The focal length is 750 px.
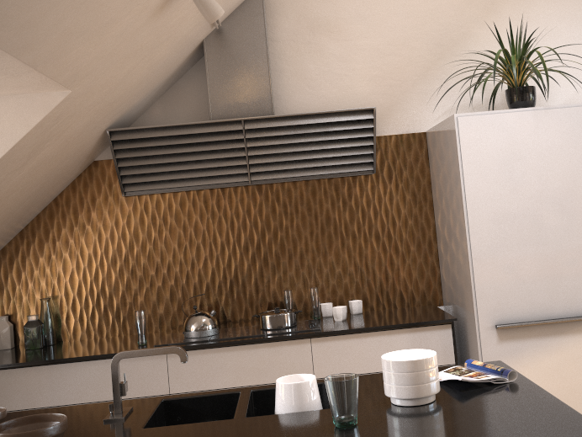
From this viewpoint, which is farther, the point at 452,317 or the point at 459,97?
the point at 459,97

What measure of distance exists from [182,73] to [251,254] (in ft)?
3.88

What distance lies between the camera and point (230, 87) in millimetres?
4286

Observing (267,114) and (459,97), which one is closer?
(267,114)

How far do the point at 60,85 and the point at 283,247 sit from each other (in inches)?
72.6

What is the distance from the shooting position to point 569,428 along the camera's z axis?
6.57ft

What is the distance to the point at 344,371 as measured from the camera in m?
4.00

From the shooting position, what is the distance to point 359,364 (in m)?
4.00

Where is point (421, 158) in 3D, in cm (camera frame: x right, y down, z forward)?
(82, -37, 460)

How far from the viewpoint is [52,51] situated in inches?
112

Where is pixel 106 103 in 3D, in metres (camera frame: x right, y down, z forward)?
(-0.95, -0.59, 3.86)

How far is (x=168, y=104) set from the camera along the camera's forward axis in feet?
15.1

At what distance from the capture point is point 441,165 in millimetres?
4237

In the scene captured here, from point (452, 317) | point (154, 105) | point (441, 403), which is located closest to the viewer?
point (441, 403)

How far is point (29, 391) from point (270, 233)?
5.19 feet

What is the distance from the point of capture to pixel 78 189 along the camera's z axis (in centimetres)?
459

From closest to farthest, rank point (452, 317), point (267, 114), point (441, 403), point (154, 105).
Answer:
point (441, 403) → point (452, 317) → point (267, 114) → point (154, 105)

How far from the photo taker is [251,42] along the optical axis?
4.29 meters

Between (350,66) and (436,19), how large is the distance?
628mm

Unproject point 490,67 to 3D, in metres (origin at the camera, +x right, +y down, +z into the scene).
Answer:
(1.20, -0.90, 4.37)

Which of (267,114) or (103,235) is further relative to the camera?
(103,235)

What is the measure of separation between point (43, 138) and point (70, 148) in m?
0.46

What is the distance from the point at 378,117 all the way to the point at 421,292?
1.12 meters
